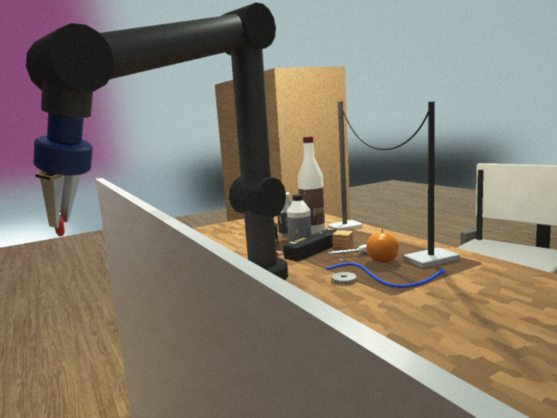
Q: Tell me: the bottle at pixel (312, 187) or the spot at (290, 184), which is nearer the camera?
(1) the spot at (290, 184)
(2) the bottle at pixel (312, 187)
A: 2
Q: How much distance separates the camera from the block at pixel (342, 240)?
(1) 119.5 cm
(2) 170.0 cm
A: 1
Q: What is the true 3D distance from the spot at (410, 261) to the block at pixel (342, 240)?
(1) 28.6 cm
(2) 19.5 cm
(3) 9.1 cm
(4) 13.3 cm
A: 2
